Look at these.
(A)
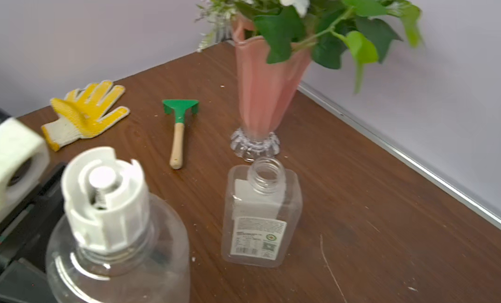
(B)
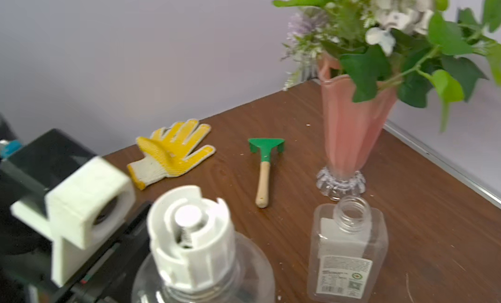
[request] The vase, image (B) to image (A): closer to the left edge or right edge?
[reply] Left edge
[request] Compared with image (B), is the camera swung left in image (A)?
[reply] No
